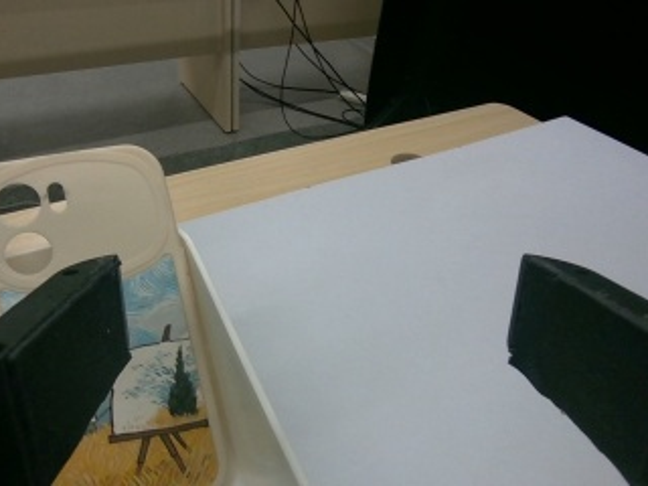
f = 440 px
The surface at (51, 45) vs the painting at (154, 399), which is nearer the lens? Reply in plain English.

From the camera's viewpoint, the closer of the surface at (51, 45) and the painting at (154, 399) is the painting at (154, 399).

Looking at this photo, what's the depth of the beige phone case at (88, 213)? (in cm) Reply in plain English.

The z-distance from the camera to the beige phone case at (88, 213) is 18.0cm.

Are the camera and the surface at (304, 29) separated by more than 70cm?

yes

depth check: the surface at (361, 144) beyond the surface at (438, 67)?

no

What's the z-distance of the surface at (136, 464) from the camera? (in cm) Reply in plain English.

The distance from the camera to the surface at (136, 464) is 18.3cm.

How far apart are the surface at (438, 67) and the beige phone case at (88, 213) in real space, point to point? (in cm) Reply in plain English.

The real-world distance between the surface at (438, 67) and the beige phone case at (88, 213) is approximately 139.8cm.

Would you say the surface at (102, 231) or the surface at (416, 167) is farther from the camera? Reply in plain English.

Between the surface at (416, 167) and the surface at (102, 231), the one that lies farther from the camera is the surface at (416, 167).

